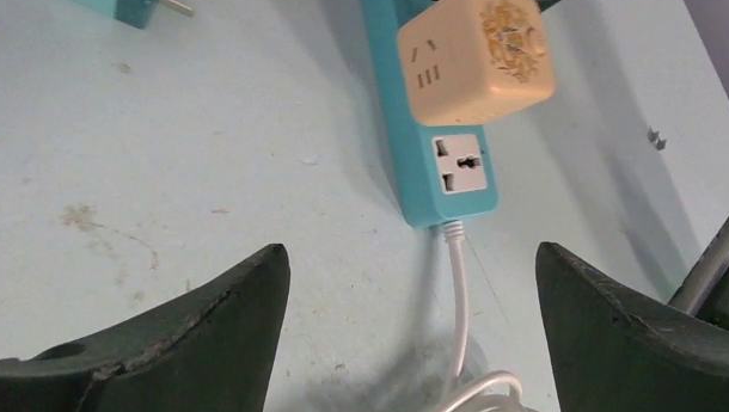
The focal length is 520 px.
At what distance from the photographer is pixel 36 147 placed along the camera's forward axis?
0.736ft

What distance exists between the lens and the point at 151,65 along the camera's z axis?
9.89 inches

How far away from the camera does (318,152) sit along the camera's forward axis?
11.18 inches

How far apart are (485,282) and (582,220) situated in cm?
11.2

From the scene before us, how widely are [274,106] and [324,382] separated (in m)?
0.144

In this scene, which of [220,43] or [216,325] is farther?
[220,43]

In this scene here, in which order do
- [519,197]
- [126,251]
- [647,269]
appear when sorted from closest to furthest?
[126,251] → [519,197] → [647,269]

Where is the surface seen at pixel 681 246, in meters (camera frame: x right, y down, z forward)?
(0.288, 0.037, 0.438)

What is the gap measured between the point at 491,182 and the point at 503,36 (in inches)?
3.74

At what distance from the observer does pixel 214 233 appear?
0.824 ft

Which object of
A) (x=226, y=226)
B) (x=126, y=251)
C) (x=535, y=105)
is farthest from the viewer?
(x=535, y=105)

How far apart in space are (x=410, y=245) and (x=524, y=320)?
0.100 m

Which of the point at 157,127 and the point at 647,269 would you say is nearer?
the point at 157,127

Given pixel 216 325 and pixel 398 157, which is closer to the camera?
pixel 216 325

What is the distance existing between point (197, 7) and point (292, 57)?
0.052 meters

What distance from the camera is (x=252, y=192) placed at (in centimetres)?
26.3

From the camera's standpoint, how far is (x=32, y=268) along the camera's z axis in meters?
0.217

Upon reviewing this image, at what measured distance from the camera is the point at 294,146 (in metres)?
0.278

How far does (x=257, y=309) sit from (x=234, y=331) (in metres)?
0.014

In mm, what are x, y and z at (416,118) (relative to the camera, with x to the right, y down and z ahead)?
(29, -47, 276)

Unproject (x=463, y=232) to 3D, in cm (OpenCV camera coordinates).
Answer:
(6.1, 1.6, 31.0)

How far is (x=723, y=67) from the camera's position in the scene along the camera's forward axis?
0.574 meters

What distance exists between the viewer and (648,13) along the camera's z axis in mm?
483
